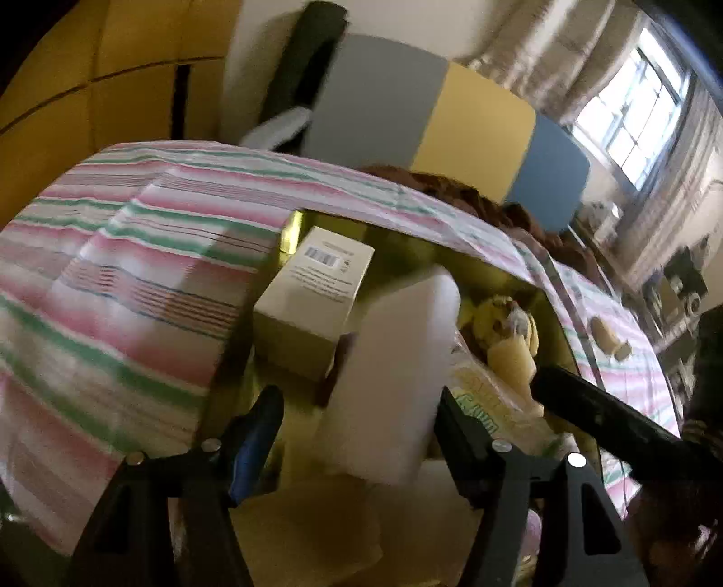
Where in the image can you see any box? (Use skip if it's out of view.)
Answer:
(407, 253)
